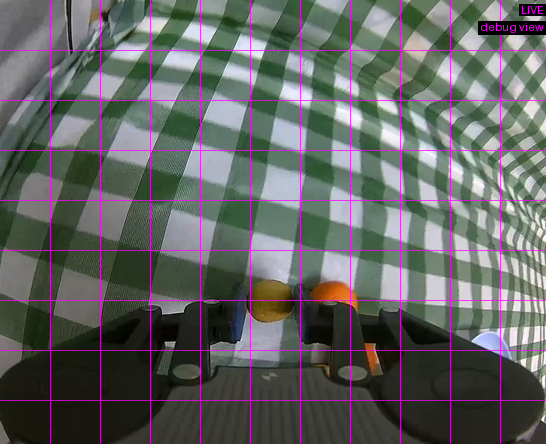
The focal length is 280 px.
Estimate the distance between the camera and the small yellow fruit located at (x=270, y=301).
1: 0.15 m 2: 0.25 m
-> 1
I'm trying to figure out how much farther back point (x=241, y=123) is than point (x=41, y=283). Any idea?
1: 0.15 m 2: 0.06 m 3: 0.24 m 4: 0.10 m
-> 4
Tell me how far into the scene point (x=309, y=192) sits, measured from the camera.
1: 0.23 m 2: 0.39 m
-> 1
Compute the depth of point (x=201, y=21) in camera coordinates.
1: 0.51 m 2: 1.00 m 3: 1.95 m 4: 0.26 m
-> 4
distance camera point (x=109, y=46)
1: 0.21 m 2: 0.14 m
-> 1
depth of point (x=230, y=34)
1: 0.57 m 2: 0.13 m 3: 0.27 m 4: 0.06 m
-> 3
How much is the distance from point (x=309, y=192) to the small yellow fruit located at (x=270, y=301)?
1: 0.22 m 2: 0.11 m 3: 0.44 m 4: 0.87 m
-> 2
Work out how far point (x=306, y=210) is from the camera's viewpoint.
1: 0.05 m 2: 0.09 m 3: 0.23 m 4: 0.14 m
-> 3
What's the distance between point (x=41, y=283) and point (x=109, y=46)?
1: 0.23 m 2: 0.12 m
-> 1
